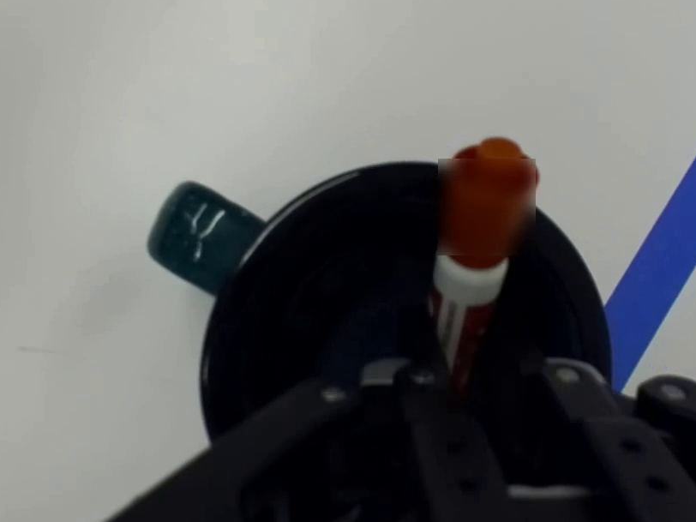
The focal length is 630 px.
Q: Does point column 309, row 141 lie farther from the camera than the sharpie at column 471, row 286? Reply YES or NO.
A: YES
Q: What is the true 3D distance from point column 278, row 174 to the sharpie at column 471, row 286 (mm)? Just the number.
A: 124
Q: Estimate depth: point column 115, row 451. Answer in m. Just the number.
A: 0.236
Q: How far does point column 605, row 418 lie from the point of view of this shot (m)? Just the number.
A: 0.105
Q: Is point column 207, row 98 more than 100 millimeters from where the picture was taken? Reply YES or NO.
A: YES
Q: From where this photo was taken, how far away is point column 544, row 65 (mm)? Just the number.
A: 257
